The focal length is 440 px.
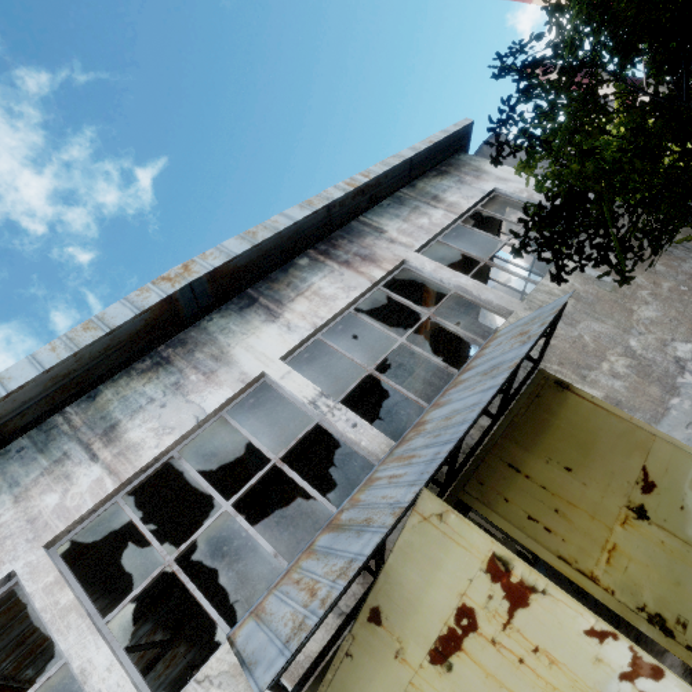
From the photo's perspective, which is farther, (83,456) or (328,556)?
(83,456)

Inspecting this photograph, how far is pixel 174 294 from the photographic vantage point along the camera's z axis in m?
8.09

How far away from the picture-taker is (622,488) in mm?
5997

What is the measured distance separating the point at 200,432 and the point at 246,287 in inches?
136

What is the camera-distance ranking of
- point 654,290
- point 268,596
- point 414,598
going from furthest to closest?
point 654,290
point 268,596
point 414,598

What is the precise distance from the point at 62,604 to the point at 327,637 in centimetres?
317

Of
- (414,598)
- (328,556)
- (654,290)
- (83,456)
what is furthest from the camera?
(654,290)

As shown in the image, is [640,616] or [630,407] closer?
[640,616]

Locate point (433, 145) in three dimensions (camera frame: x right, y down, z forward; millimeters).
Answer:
(2417, -5519, 11897)

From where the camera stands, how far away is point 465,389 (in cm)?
626

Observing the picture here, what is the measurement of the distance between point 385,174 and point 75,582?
9.97 metres

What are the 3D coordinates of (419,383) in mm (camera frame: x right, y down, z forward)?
(2707, 1349, 15968)

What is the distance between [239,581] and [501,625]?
50.3 ft

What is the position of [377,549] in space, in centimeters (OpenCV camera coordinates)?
(30, 193, 423)

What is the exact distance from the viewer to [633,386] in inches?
281

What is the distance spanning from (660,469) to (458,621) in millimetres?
4368

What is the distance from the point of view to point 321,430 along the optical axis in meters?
15.6

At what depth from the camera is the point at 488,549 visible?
3.47 metres

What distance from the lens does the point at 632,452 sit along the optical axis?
6342 mm

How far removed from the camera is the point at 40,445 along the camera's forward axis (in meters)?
6.87

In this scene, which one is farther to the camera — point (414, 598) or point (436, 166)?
point (436, 166)

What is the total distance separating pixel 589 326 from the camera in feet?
26.6

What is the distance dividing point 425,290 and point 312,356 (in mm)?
3827
